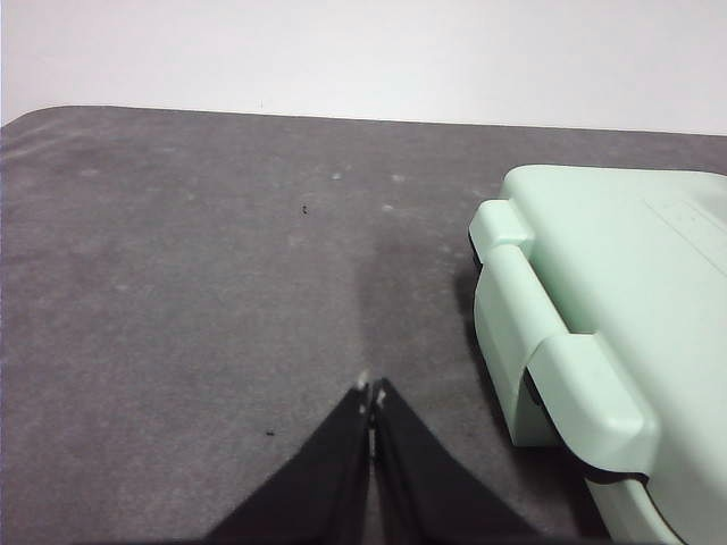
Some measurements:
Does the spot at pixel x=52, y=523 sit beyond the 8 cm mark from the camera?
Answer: yes
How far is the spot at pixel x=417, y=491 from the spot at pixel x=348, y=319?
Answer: 25.5 cm
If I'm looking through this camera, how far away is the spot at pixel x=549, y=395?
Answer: 19.8 cm
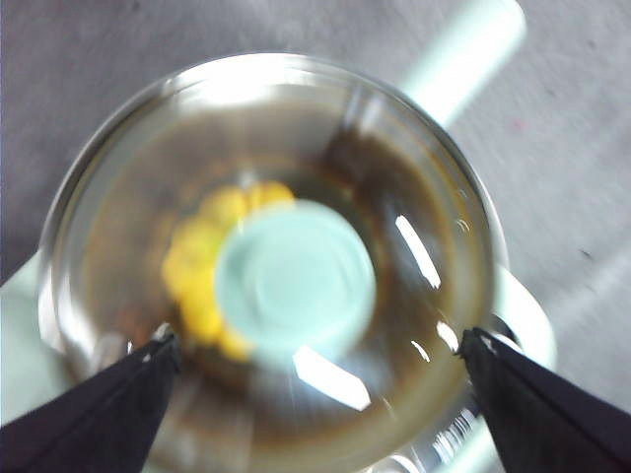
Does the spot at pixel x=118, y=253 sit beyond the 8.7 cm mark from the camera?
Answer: yes
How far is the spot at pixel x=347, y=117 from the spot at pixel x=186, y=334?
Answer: 9.5 cm
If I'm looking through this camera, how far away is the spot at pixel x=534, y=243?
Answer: 32.9 cm
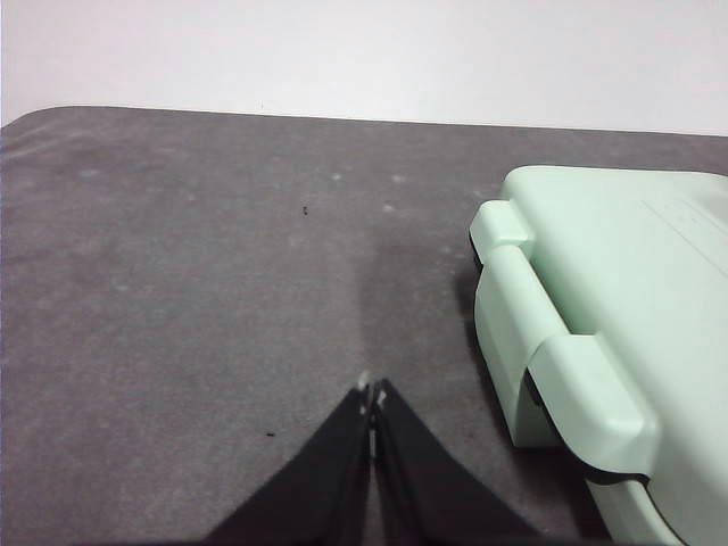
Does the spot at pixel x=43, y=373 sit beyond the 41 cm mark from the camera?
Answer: no
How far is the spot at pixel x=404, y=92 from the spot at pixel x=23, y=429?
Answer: 56.9 cm
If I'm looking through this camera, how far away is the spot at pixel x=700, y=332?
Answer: 19.8 cm
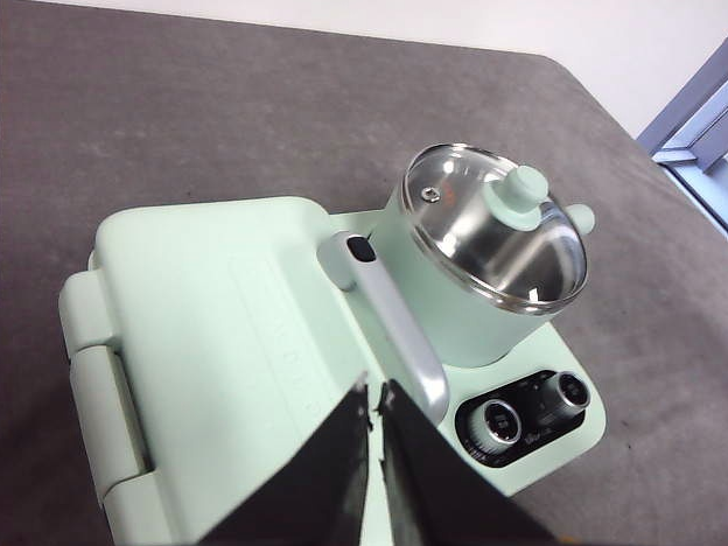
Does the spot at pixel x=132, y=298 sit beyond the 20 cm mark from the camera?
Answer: yes
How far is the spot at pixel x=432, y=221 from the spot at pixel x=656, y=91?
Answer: 131.5 cm
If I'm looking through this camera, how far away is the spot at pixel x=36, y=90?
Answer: 49.2 cm
